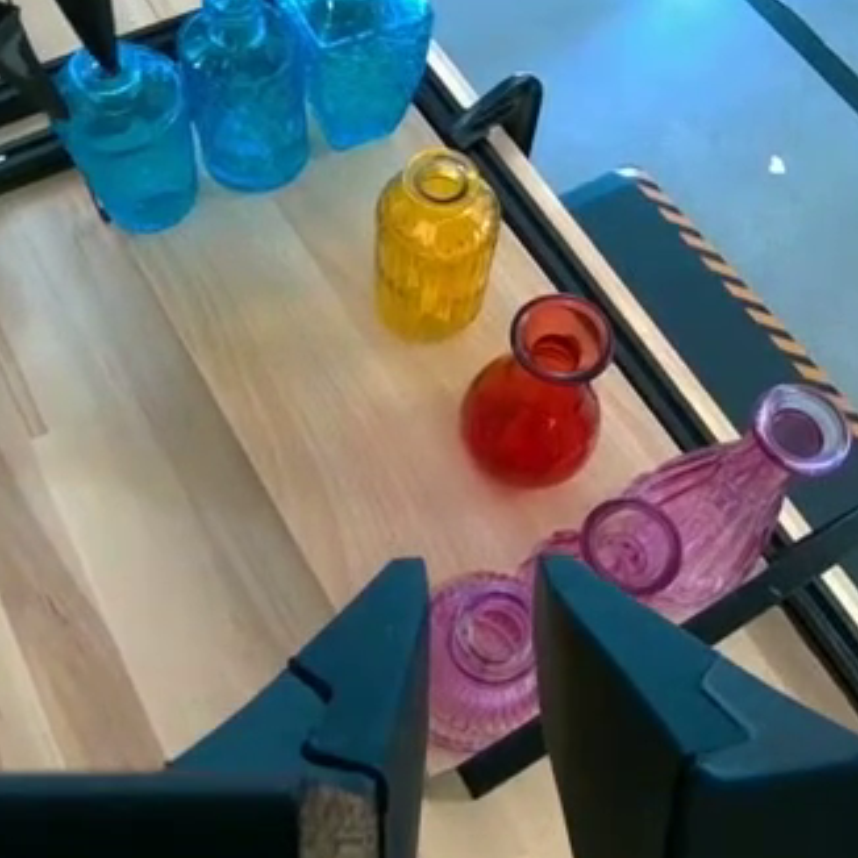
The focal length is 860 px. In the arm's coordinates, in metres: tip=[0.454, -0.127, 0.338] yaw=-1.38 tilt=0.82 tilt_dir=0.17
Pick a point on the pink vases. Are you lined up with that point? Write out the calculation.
Pink vases: pixel (648, 538)
Going straight down, the gripper lands at: (412, 792)
Gap right in the picture ≈ 0.083 m
Gap up in the picture ≈ 0.077 m
Picture right, in the arm's axes = (cos(yaw), sin(yaw)) = (cos(-1.38), sin(-1.38)) = (0.190, -0.982)
Picture up, in the arm's axes = (-sin(yaw), cos(yaw)) = (0.982, 0.190)
Move = gap right × picture right + gap up × picture up = 0.083 × (0.190, -0.982) + 0.077 × (0.982, 0.190) = (0.091, -0.067) m
Target = tip + move = (0.454, -0.127) + (0.091, -0.067) = (0.545, -0.194) m
Length of the move = √(0.091² + (-0.067)²) = 0.113 m
Lined up (within 0.02 m)? 0.113 ≥ 0.02, so no
